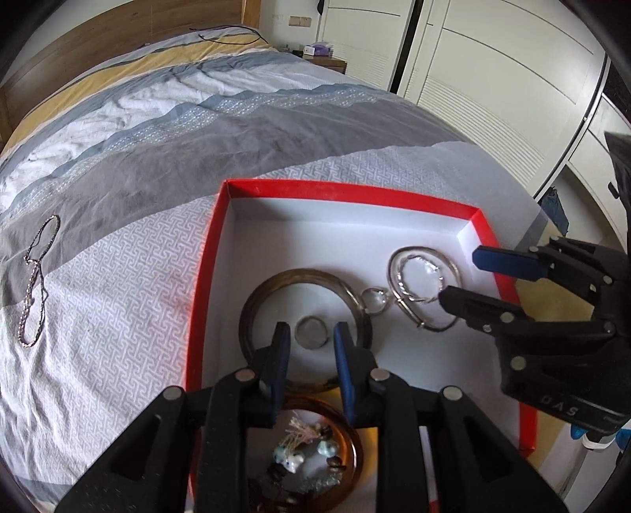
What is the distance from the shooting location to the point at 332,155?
0.740ft

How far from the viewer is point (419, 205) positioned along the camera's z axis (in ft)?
0.55

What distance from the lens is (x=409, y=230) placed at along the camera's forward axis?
18.6cm

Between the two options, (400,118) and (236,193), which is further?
(400,118)

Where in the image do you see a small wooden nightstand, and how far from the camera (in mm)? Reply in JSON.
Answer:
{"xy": [327, 59], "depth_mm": 1112}

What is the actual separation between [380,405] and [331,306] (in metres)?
0.09

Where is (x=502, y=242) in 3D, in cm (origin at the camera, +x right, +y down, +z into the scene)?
(20.5, -2.5, 20.0)

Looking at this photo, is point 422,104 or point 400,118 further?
point 422,104

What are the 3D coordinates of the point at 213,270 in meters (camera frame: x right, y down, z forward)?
(-0.053, 0.003, 0.122)

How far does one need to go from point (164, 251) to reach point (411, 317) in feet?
0.58

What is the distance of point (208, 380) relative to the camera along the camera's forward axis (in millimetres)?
101

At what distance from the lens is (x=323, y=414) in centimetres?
10.8

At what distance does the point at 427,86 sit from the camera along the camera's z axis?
0.86 metres

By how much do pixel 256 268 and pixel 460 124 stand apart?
1188 millimetres

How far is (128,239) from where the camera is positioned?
150 mm

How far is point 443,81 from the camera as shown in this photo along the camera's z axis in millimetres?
763

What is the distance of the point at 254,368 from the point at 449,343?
13.6cm

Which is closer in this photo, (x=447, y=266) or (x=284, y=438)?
(x=284, y=438)
